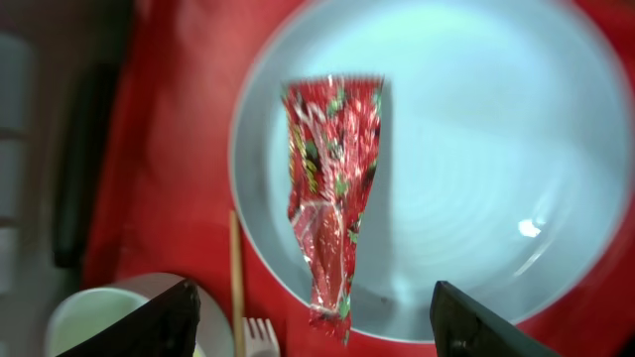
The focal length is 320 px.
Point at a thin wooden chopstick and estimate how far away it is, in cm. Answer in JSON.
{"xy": [236, 312], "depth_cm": 21.1}
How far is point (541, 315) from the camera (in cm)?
17.2
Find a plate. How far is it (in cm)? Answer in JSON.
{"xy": [501, 193], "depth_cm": 16.1}
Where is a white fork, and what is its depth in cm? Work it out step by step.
Pixel: (261, 341)
Edge pixels: (244, 337), (275, 337)
Apparent size = 275 − 244 = 31 px
True size ≈ 2.1 cm
Depth = focal length × true size ÷ apparent size = 320 × 2.1 ÷ 31 = 21.7 cm
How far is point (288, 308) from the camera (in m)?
0.208
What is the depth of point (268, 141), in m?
0.182
